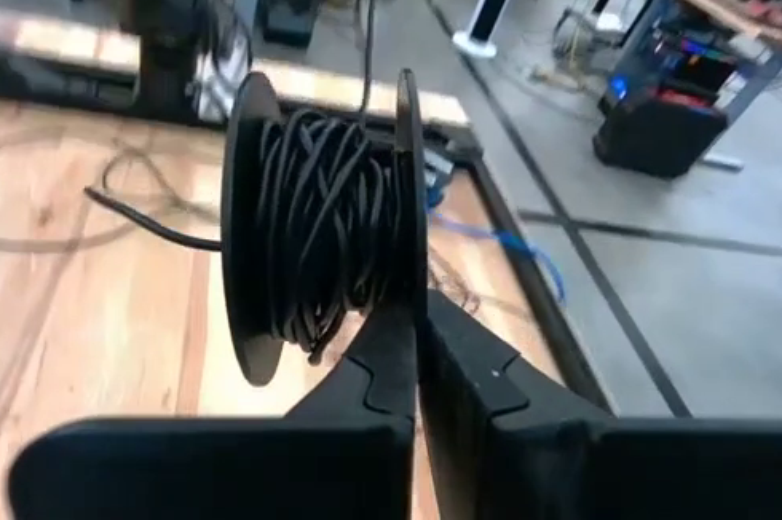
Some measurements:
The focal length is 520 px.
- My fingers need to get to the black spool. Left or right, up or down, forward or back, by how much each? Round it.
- Left: 0.03 meters; down: 0.01 meters; forward: 0.00 meters
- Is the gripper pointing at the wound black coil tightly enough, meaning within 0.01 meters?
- No
